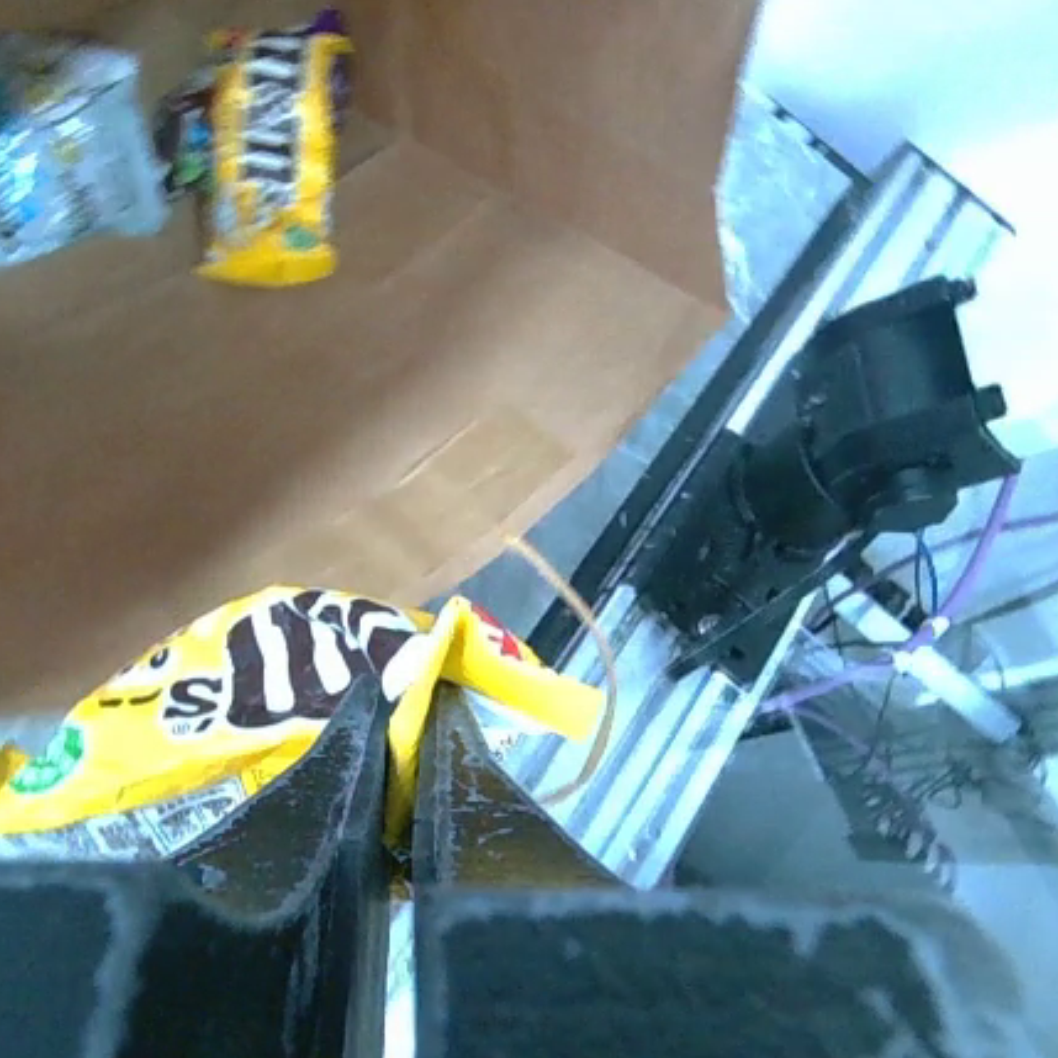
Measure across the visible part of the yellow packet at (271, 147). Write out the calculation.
Real size: about 5.4 cm
Edges: (213, 144), (333, 151)
Size in the image = sqrt((333 - 213)^2 + (151 - 144)^2) = 120 px
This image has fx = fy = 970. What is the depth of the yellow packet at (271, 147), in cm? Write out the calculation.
Distance from the camera = focal length * real size / size in the image = 970 * 5.4 / 120 = 43.6 cm
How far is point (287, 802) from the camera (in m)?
0.094
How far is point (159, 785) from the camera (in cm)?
16.0
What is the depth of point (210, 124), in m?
0.424
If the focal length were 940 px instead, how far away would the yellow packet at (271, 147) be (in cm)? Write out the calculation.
Distance from the camera = focal length * real size / size in the image = 940 * 5.4 / 120 = 42.3 cm
